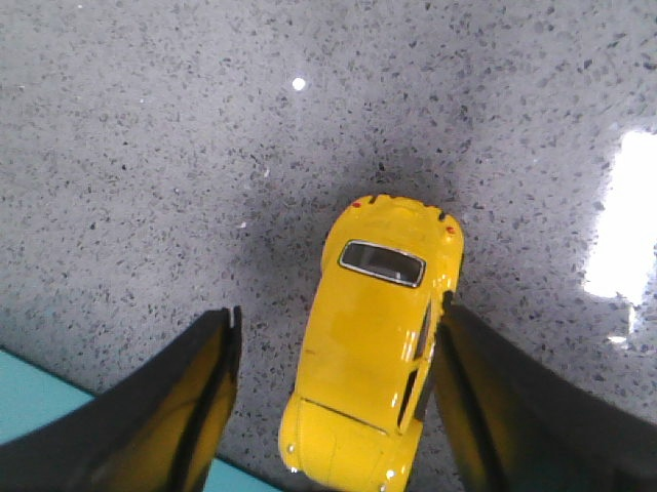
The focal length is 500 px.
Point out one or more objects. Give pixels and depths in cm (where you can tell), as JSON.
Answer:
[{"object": "beetle", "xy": [374, 338], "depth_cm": 15.2}, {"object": "box", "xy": [32, 405]}]

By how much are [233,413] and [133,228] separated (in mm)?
94

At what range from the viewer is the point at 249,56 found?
0.210 meters

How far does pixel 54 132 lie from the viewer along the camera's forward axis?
245 millimetres

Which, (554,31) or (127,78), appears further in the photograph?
(127,78)

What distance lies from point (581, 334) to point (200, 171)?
16.1cm

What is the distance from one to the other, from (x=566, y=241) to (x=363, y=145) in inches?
3.13

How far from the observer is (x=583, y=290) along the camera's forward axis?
171mm

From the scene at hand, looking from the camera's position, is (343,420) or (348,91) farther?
(348,91)

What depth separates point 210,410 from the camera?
0.326ft

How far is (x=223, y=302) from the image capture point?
21.7 cm

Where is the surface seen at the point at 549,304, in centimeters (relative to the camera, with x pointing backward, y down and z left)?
(-17.5, 2.8, -7.6)

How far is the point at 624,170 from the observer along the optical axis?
16.6cm

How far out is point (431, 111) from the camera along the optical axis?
0.186 metres

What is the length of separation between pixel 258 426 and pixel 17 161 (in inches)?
6.94

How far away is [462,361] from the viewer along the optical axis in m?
0.101

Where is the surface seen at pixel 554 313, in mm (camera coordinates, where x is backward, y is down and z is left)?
(-174, 31, -77)

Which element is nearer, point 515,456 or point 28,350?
point 515,456
